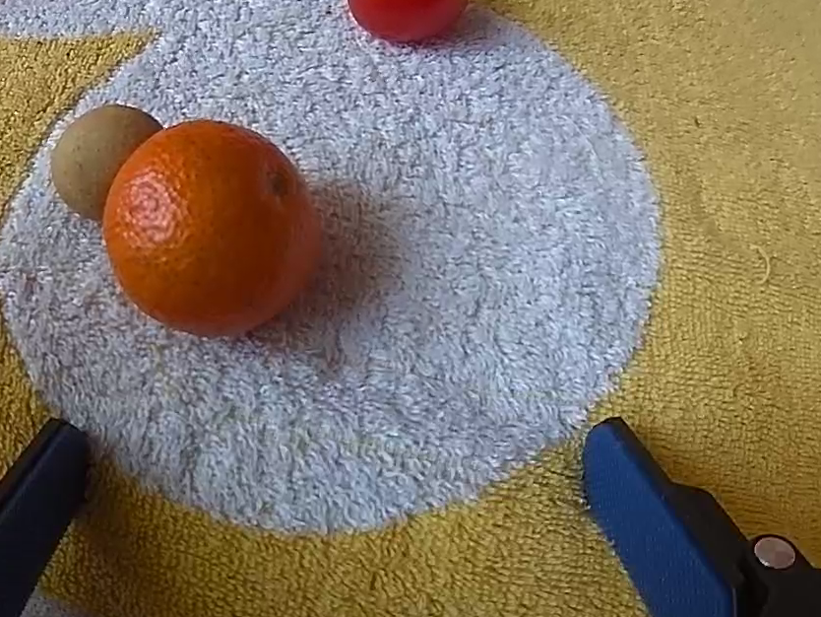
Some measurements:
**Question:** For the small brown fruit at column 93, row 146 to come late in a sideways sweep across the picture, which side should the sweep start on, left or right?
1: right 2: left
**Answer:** 1

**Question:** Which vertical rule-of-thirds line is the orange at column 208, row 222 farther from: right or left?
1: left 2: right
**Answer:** 2

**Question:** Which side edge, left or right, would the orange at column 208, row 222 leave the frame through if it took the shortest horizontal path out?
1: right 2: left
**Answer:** 2

